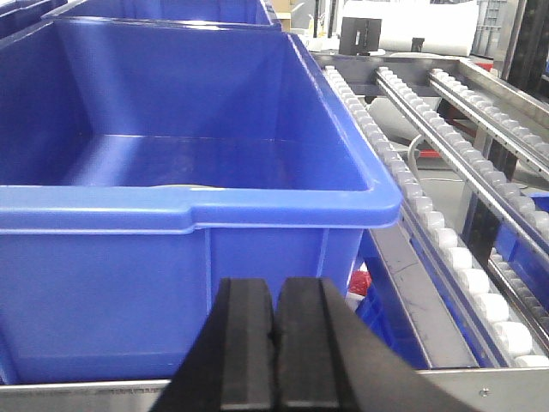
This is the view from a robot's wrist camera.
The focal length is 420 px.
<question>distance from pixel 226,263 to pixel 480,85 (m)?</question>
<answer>About 0.959 m.</answer>
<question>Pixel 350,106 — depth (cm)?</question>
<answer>About 86.3 cm.</answer>
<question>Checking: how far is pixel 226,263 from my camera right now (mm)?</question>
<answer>About 252 mm.</answer>
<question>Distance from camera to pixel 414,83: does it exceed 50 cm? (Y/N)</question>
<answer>Y.</answer>
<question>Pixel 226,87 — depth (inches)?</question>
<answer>About 25.2 in.</answer>
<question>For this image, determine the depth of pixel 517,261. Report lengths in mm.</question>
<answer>About 1186 mm.</answer>
